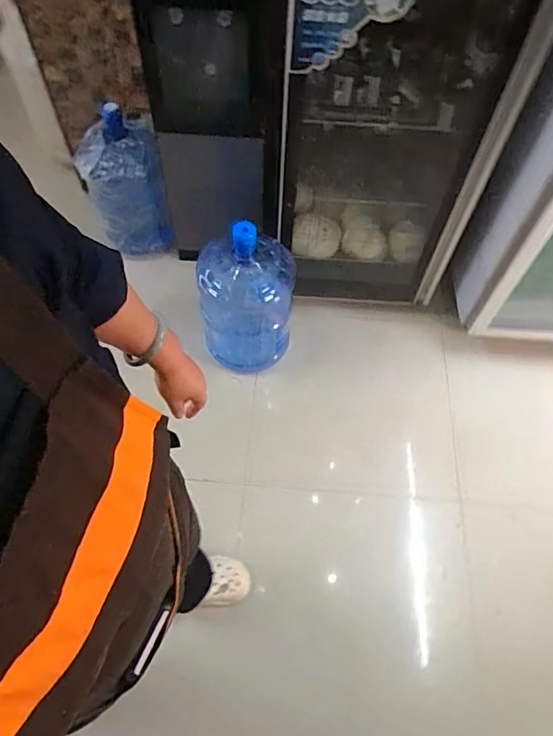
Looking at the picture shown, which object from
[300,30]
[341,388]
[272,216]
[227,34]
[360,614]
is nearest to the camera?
[300,30]

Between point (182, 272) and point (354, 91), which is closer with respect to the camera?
point (354, 91)

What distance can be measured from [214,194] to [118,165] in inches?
12.31

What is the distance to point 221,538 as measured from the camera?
147.4 cm

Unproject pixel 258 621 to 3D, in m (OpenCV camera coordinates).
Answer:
(-0.049, 0.698, 1.389)

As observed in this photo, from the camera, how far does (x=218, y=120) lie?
1.48 m

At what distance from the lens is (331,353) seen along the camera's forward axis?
184.8 cm

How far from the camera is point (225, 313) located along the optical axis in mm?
1420

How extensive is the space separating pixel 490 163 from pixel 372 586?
49.27 inches

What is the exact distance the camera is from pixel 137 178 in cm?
164.2

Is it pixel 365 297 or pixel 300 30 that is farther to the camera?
pixel 365 297

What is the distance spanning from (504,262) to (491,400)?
482 mm

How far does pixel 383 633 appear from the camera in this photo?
4.536 feet

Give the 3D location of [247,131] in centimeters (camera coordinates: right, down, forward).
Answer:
(-8.3, -68.6, 146.1)

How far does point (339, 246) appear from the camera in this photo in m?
1.68

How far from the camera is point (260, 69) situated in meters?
1.31

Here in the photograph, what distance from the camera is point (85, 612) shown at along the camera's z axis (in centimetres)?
27.6

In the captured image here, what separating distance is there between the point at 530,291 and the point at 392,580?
1.00 metres

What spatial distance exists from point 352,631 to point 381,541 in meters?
0.27

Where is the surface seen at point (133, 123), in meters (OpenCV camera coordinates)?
(-0.447, -0.766, 1.579)

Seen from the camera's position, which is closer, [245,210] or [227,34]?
[227,34]

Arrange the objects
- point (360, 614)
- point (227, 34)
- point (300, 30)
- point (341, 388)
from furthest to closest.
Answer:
point (341, 388) > point (360, 614) > point (227, 34) > point (300, 30)

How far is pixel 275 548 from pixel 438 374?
809 millimetres
